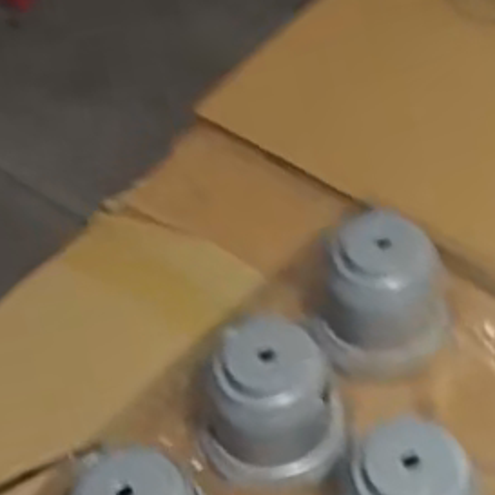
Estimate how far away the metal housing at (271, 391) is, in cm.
61.6
